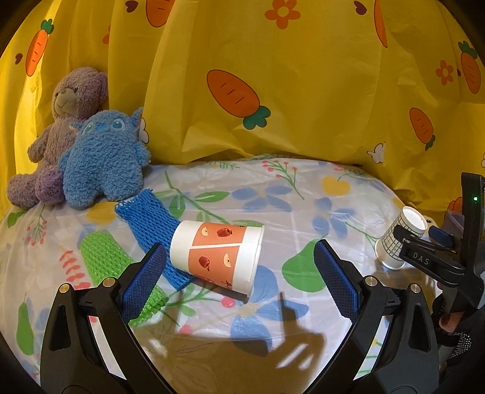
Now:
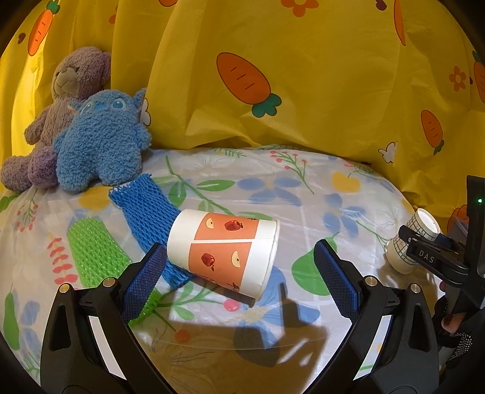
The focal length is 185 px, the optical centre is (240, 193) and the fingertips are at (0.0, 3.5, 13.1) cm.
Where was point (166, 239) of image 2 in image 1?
[169, 247]
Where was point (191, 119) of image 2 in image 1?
[186, 135]
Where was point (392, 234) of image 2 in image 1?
[382, 232]
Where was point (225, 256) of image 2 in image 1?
[218, 258]
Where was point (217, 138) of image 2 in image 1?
[212, 152]
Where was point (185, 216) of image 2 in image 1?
[184, 226]
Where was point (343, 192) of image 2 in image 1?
[333, 195]
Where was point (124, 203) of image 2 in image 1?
[129, 216]
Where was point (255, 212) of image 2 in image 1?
[247, 219]
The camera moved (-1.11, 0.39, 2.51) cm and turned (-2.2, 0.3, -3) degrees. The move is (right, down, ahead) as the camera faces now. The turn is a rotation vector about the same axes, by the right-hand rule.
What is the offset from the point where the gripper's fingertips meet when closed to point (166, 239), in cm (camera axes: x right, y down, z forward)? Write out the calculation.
In image 1: (169, 247)
Lens distortion: small
With the camera's turn undone = (169, 247) rotated by (2.2, -0.3, 3) degrees = (166, 236)
Shift in y = 236 − 239 = -3 px, too small to triangulate
Estimated depth ≈ 18.2 cm
Right of the camera ≈ -7.8 cm
Down from the camera ≈ 4.9 cm
Offset = (right, down, depth) − fingertips = (-7.8, 4.9, 18.2) − (0.0, 3.5, 13.1) = (-7.8, 1.4, 5.1) cm
Is that point where the fingertips would close? no
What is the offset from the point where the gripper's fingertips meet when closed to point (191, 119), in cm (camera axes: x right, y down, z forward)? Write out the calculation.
In image 1: (186, 135)
Lens distortion: small
With the camera's turn undone = (186, 135) rotated by (2.2, -0.3, 3) degrees = (188, 124)
Shift in y = 124 − 119 = 5 px, too small to triangulate
Estimated depth ≈ 29.3 cm
Right of the camera ≈ -8.4 cm
Down from the camera ≈ -12.7 cm
Offset = (right, down, depth) − fingertips = (-8.4, -12.7, 29.3) − (0.0, 3.5, 13.1) = (-8.4, -16.2, 16.2) cm
Is that point where the fingertips would close? no
